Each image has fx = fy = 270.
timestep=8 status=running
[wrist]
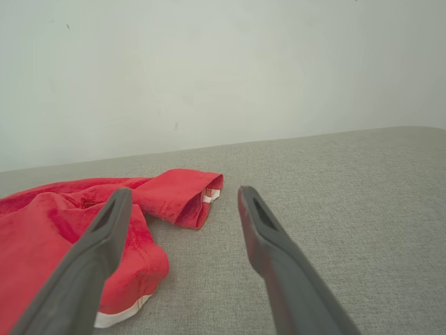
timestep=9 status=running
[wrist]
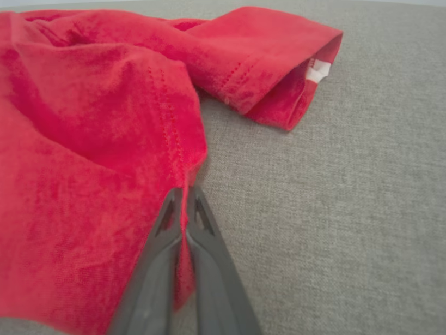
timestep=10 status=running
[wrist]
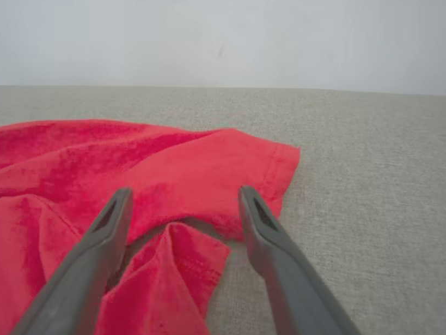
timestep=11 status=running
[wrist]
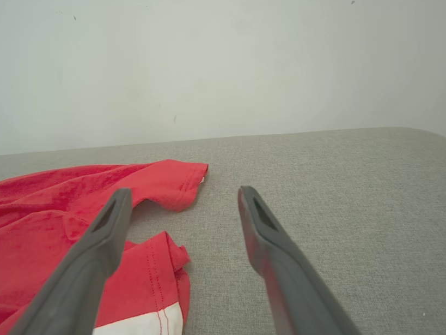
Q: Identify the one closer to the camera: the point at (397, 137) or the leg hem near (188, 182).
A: I'd say the leg hem near (188, 182).
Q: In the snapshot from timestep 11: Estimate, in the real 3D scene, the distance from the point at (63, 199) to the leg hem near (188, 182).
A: About 153 mm, straight-line.
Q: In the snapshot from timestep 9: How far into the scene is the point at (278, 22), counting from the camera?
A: 172 mm.
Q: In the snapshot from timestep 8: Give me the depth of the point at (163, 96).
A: 600 mm or so.
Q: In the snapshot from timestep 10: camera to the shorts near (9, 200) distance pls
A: It's 143 mm away.
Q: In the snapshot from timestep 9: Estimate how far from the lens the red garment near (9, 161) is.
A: It's roughly 107 mm from the lens.
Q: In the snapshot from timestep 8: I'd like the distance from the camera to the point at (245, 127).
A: About 626 mm from the camera.
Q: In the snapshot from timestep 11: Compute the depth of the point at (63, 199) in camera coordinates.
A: 299 mm from the camera.
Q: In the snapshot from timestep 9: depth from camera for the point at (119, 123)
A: The point at (119, 123) sits about 127 mm away.
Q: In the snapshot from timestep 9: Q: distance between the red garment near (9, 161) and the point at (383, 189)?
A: Roughly 165 mm.
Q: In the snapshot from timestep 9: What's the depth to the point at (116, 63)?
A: Looks like 130 mm.
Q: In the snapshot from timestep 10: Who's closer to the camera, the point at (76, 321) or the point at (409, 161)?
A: The point at (76, 321) is closest.
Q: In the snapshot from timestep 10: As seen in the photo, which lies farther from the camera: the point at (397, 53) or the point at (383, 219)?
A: The point at (397, 53) is deeper.
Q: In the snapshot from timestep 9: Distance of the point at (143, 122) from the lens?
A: Depth: 128 mm.
